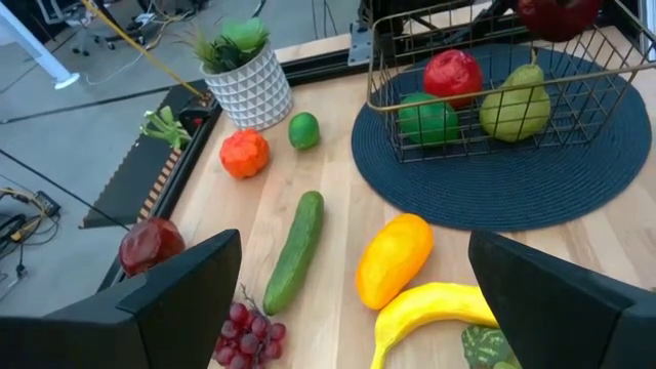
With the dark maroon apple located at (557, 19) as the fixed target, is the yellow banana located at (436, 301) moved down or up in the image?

up

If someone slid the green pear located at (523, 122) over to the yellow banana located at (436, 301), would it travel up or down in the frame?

down

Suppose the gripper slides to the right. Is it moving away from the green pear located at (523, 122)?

no

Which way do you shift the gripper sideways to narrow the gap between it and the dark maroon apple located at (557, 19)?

right

